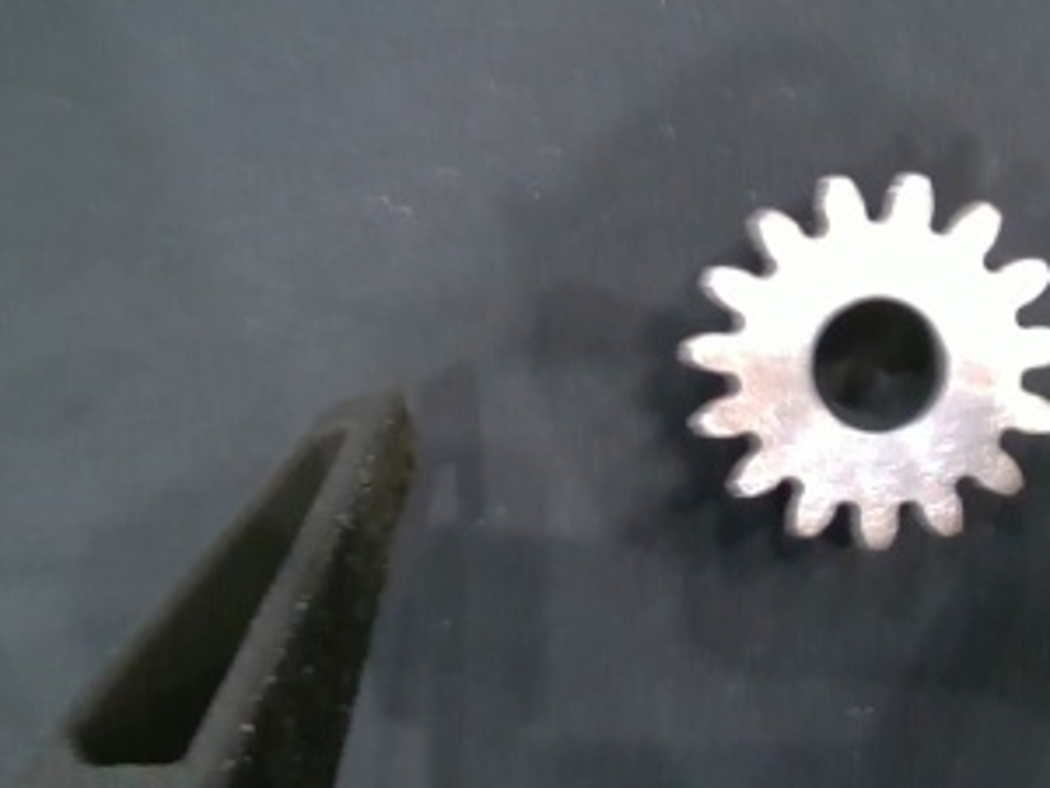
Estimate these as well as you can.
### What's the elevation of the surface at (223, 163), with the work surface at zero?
about 0.0 cm

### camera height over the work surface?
about 14.7 cm

